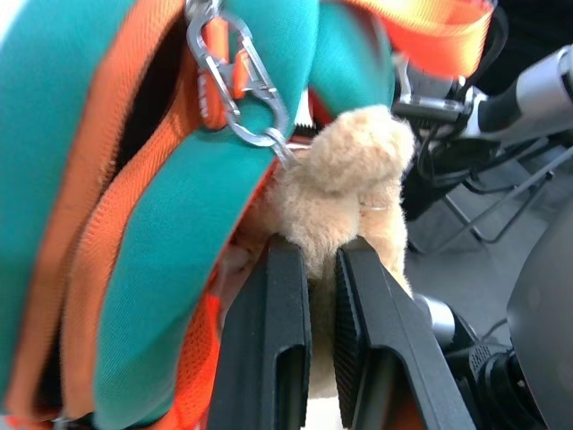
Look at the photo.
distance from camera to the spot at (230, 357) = 2.4in
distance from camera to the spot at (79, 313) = 3.3in
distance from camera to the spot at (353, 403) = 2.7in
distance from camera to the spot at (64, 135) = 2.9in
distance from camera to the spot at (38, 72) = 2.8in
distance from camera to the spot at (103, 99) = 3.0in
